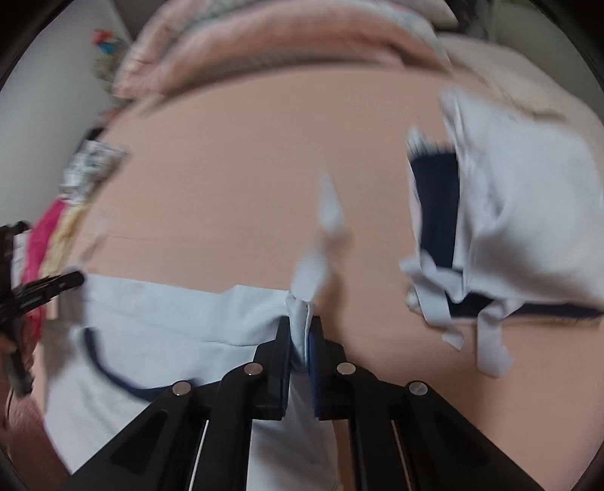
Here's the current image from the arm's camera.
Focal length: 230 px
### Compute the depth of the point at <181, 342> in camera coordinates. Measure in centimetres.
Around 15.2 centimetres.

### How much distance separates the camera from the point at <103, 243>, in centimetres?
Maybe 24.1 centimetres.

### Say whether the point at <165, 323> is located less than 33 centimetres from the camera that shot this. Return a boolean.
True

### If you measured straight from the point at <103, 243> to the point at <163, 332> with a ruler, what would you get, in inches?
About 8.1 inches.

